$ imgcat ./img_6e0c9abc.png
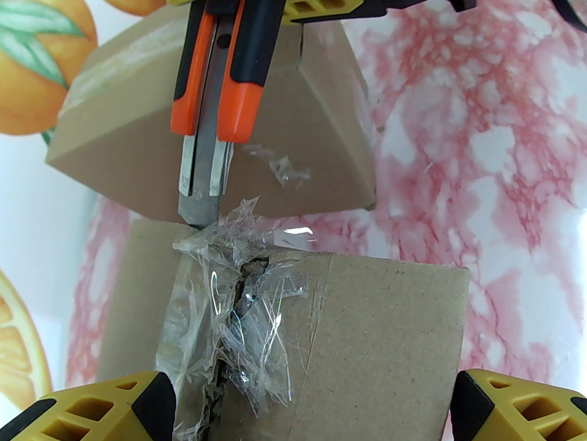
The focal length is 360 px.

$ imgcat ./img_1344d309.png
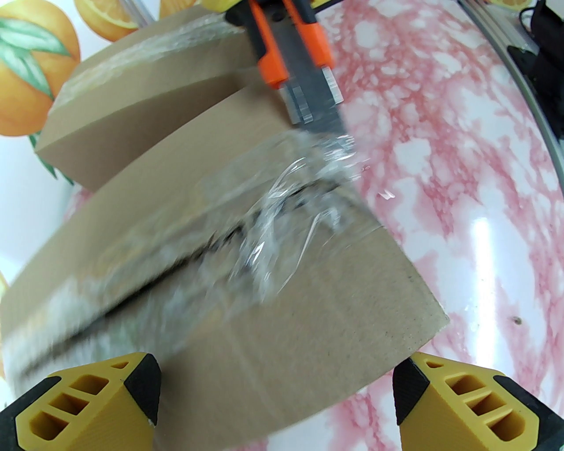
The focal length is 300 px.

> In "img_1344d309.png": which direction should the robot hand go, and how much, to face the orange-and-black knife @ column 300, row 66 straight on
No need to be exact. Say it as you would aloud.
two centimetres right and nine centimetres up
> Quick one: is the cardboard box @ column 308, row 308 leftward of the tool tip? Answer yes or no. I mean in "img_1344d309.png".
no
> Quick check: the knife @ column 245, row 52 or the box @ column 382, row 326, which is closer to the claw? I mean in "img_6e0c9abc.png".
the box
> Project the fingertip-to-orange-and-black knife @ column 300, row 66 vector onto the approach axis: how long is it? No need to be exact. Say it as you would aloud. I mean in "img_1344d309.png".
six centimetres
